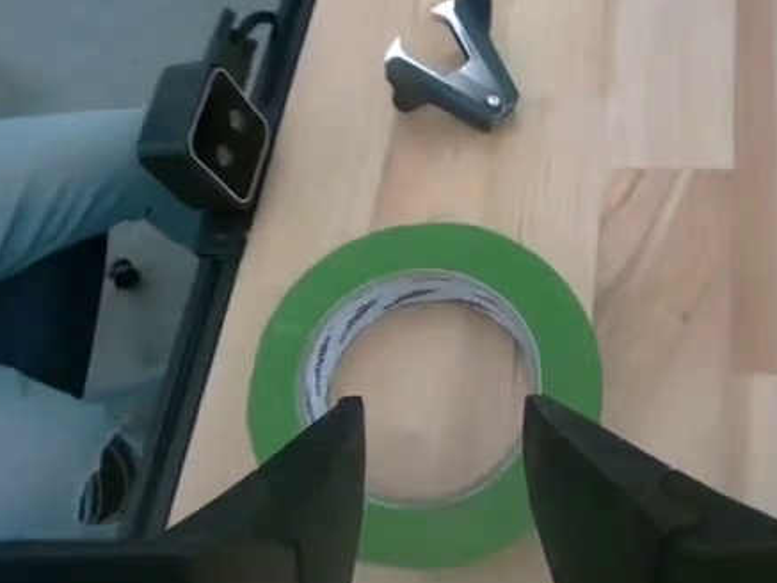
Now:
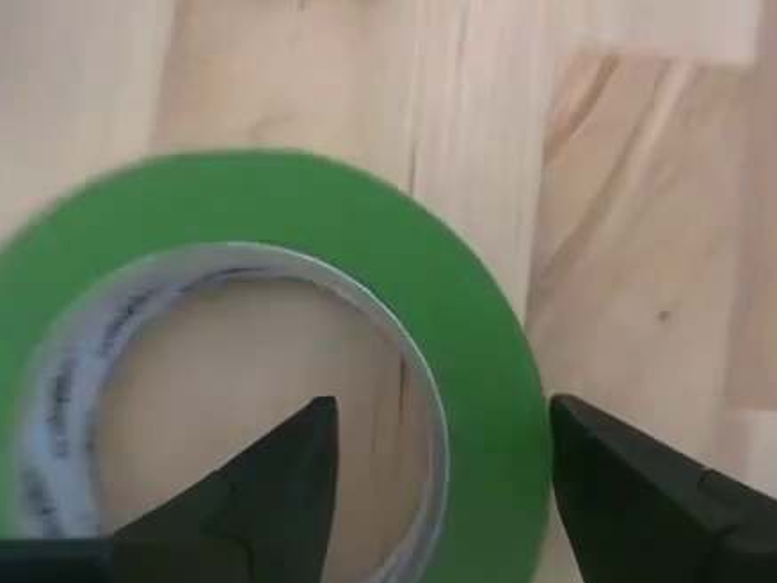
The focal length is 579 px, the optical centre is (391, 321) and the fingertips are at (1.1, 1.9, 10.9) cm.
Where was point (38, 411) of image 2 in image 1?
[311, 365]
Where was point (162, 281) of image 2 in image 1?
[379, 297]
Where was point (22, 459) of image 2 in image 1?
[301, 392]
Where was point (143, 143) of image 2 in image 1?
[366, 227]
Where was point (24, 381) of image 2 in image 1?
[305, 347]
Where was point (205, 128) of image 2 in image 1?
[402, 219]
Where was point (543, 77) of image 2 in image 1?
[597, 184]
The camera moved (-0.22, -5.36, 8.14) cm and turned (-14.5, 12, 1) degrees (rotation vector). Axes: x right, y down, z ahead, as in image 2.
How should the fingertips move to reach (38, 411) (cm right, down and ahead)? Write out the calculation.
Same point in image 1: (311, 365)
Lens distortion: small
Corrected for the turn = (311, 365) rotated by (14.5, -12, -1) degrees = (179, 218)
Disparity in y = 218 − 411 = -193 px
Pixels from centre = 218 − 321 = -103 px
Depth = (focal length × move down − pixels from centre × move ahead) ÷ disparity = (579 × (-5.36) − (-103) × 8.14) ÷ (-193) = (-3103.44 − (-838.42)) ÷ (-193) = -2265.02 ÷ (-193) = 11.7 cm
Right of the camera = (x − centre x) × depth ÷ focal length = (38 − 391) × 11.7 ÷ 579 = -7.1 cm
Down from the camera = (y − centre y) × depth ÷ focal length = (411 − 321) × 11.7 ÷ 579 = 1.8 cm
From the fingertips = (right, down, depth) − fingertips = (-7.1, 1.8, 11.7) − (1.1, 1.9, 10.9) = (-8.2, -0.1, 0.8) cm
Between the fingers? no
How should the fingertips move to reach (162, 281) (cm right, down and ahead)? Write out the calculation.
Same point in image 1: (379, 297)
Lens distortion: small
Corrected for the turn = (379, 297) rotated by (14.5, -12, -1) degrees = (249, 143)
Disparity in y = 143 − 281 = -138 px
Pixels from centre = 143 − 321 = -178 px
Depth = (focal length × move down − pixels from centre × move ahead) ÷ disparity = (579 × (-5.36) − (-178) × 8.14) ÷ (-138) = (-3103.44 − (-1448.92)) ÷ (-138) = -1654.52 ÷ (-138) = 12.0 cm
Right of the camera = (x − centre x) × depth ÷ focal length = (162 − 391) × 12.0 ÷ 579 = -4.7 cm
Down from the camera = (y − centre y) × depth ÷ focal length = (281 − 321) × 12.0 ÷ 579 = -0.8 cm
From the fingertips = (right, down, depth) − fingertips = (-4.7, -0.8, 12.0) − (1.1, 1.9, 10.9) = (-5.8, -2.7, 1.1) cm
Between the fingers? no
